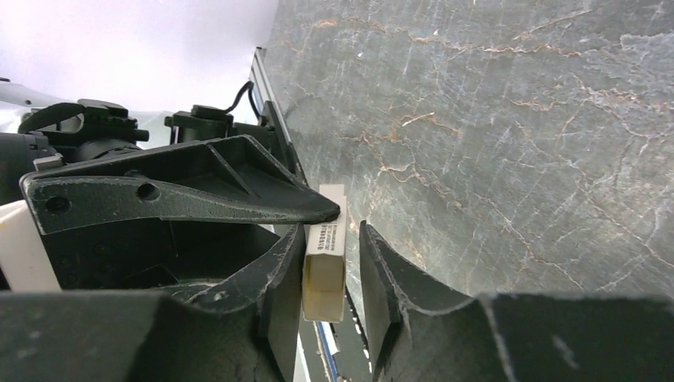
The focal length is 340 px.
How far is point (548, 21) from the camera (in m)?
0.16
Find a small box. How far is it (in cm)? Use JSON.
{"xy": [323, 278], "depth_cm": 12.6}
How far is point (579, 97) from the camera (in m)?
0.15
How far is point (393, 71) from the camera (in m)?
0.28
